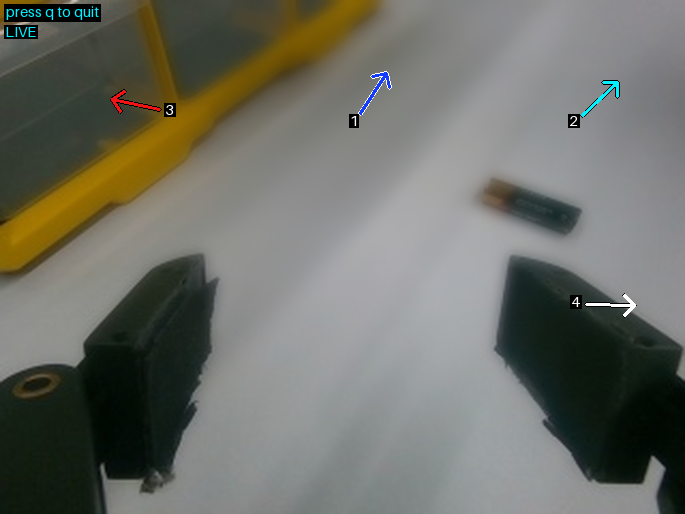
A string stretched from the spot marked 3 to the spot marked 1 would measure 8.1 in.
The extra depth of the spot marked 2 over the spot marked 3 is 4.7 in.
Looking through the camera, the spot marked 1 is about 14.2 in away.
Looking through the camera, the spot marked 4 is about 9.0 in away.
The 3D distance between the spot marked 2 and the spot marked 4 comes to 8.3 in.
